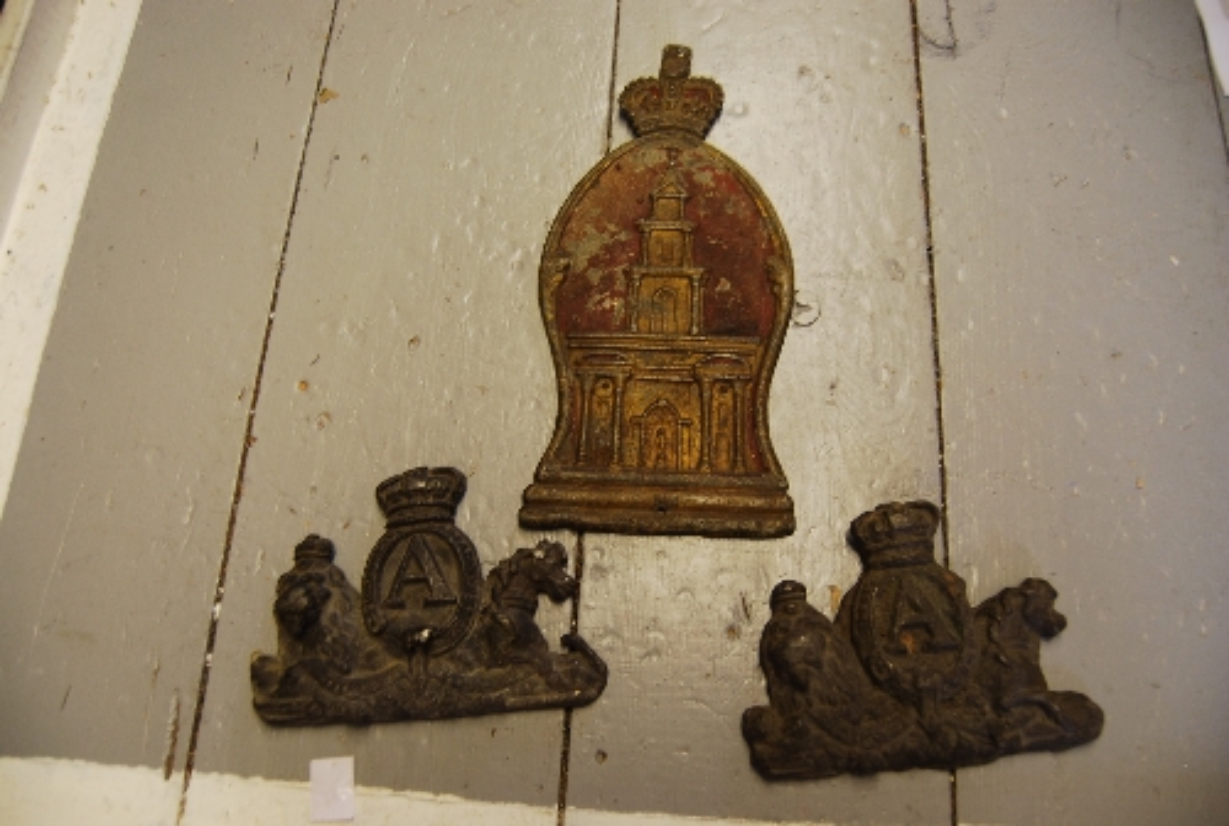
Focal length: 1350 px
how far between the embossed building relief at (664, 333) and point (581, 633)
17.1 centimetres
What distance is the embossed building relief at (664, 333) from the camera at?
75.4 centimetres
What's the camera depth reading for the crown on small plaque at (672, 99)?
81.1 centimetres
Along the optical axis, what's the offset from point (581, 633) to point (829, 79)?
11.8 centimetres
please estimate depth for point (89, 234)
84.5 centimetres
How far is point (1168, 544) from me, looking through this camera?
72.4 centimetres
Distance between point (829, 79) and the crown on small plaque at (672, 99) please
10.3 centimetres
